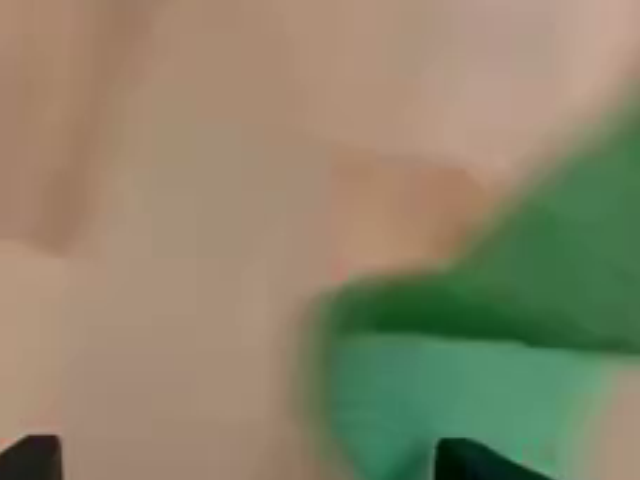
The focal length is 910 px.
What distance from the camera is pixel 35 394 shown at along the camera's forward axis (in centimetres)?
16.8

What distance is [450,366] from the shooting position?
17.2cm

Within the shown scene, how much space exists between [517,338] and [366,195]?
4.0cm

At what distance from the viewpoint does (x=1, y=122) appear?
0.621ft

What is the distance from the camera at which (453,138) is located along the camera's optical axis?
7.43 inches

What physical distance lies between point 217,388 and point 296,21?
0.081 meters

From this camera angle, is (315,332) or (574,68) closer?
(315,332)

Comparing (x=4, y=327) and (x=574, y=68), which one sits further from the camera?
(x=574, y=68)

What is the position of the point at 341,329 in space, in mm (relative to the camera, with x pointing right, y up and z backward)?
(3, -17, -174)

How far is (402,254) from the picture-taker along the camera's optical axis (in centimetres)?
18.0

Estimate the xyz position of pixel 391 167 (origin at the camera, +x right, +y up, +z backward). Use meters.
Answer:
(0.013, 0.014, -0.186)

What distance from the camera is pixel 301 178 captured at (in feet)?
0.609

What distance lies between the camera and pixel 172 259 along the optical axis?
17.9 centimetres

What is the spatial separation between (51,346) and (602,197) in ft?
0.359

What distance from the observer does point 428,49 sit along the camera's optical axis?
196 millimetres

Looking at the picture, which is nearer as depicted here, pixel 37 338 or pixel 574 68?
pixel 37 338

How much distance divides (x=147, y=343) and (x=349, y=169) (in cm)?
5.3

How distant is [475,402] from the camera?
0.170 meters

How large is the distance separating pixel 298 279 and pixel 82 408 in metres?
0.049

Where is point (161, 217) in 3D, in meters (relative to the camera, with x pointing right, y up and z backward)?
(-0.032, 0.004, -0.182)

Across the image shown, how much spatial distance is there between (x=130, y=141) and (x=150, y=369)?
0.049m
